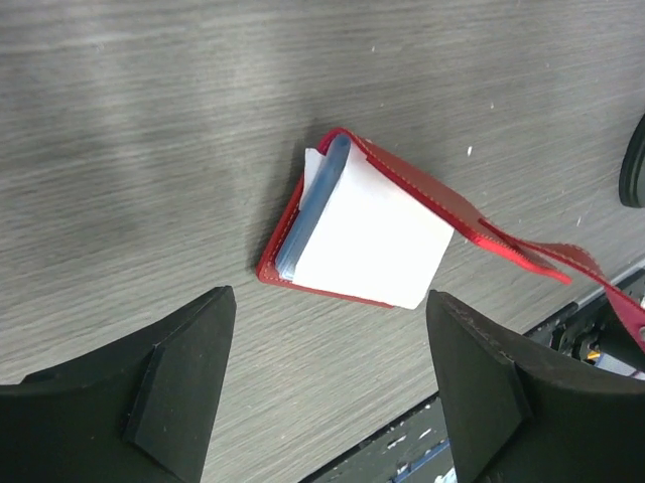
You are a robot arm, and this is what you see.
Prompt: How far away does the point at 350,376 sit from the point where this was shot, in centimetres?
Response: approximately 27.0 centimetres

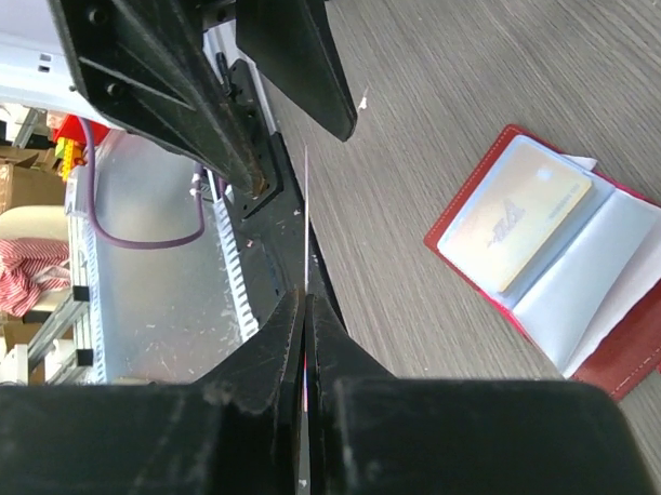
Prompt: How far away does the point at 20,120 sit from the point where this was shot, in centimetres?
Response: approximately 123.6 centimetres

